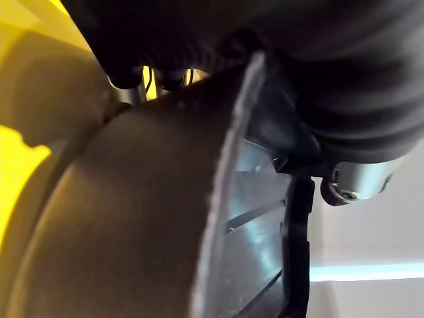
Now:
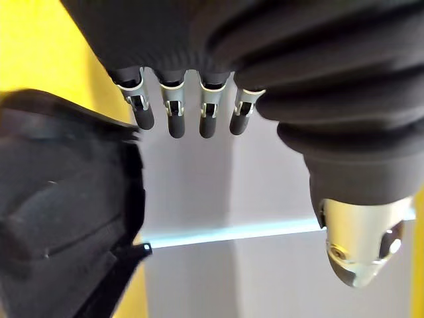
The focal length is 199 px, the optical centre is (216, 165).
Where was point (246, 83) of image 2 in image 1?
on the gripper
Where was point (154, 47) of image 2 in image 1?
on the gripper
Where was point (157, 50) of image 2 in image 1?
on the gripper
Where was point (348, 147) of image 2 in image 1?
on the gripper
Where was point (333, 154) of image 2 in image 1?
on the gripper
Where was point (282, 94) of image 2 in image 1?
on the gripper
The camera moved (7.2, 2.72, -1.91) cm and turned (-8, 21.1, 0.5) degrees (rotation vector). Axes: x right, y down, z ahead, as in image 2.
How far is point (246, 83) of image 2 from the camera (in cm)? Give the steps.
Match in image 1: it moves with the camera, so can't triangulate
Estimated depth ≈ 6.4 cm
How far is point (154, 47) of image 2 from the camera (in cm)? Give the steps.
Match in image 1: it moves with the camera, so can't triangulate
Estimated depth ≈ 6.2 cm
